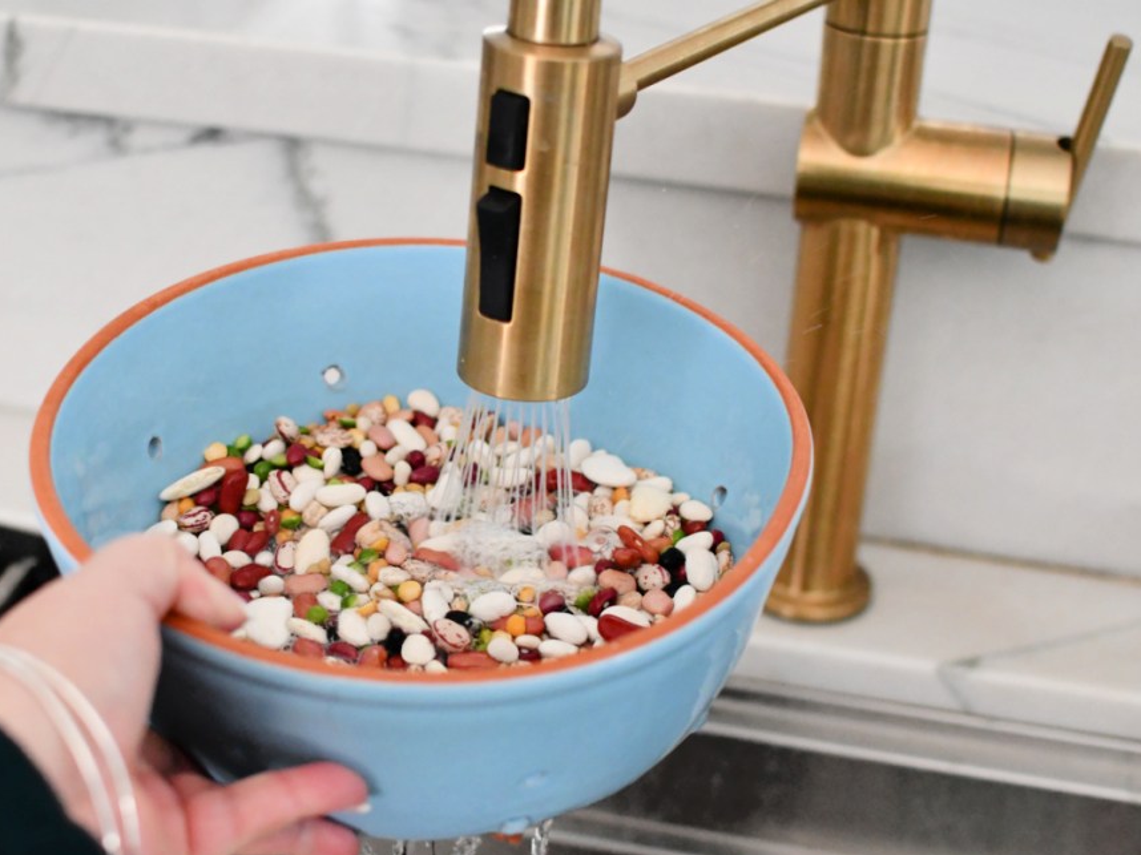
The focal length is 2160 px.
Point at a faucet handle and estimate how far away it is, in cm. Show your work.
Location: (1096, 108)
Endpoints: (1071, 197), (1121, 35)
Size in pixels = √((1121 − 1071)² + (197 − 35)²) = 170 px
Physical size ≈ 5.7 cm
Depth = focal length × physical size / size in pixels = 2160 × 5.7 / 170 = 72.4 cm
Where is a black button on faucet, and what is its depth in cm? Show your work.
Location: (498, 250)
Endpoints: (498, 321), (499, 188)
Size in pixels = √((499 − 498)² + (321 − 188)²) = 133 px
Physical size ≈ 3.7 cm
Depth = focal length × physical size / size in pixels = 2160 × 3.7 / 133 = 60.1 cm
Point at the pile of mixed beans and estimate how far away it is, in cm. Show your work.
Location: (403, 561)
Endpoints: (158, 520), (726, 569)
Size in pixels = √((726 − 158)² + (569 − 520)²) = 570 px
Physical size ≈ 19.3 cm
Depth = focal length × physical size / size in pixels = 2160 × 19.3 / 570 = 73.1 cm
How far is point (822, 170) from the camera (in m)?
0.754
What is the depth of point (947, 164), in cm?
74.3
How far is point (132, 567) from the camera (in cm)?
57.1
